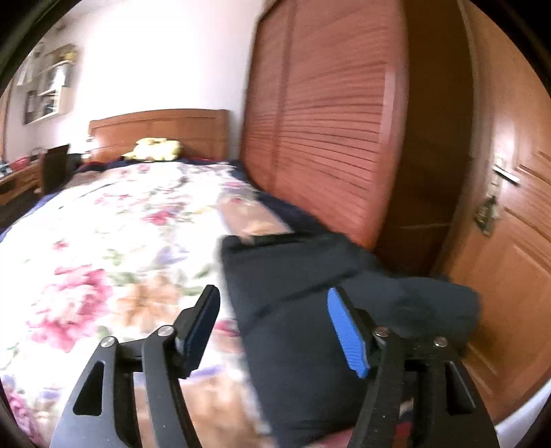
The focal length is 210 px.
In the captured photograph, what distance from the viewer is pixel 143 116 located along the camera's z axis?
1.42m

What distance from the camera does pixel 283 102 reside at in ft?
2.97

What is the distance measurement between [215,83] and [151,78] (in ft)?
2.11

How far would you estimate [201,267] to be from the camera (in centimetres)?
47.8

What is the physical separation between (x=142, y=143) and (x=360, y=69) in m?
1.65

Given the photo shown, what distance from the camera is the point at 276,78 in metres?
0.94

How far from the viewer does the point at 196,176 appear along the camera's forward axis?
1269mm

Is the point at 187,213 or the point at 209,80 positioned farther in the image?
the point at 209,80

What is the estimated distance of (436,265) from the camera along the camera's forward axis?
732 mm

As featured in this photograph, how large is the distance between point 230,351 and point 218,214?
52.0 centimetres

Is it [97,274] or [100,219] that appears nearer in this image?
[97,274]

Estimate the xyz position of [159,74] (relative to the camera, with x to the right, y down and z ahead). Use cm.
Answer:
(-106.7, -148.7, 132.5)

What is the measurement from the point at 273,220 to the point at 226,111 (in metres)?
1.62

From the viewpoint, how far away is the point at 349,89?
1.668 ft

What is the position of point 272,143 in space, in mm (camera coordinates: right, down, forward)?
(-17, -484, 1056)

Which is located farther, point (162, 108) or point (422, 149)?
point (162, 108)

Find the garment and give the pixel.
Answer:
(296, 310)

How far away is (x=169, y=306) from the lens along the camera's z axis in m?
0.36
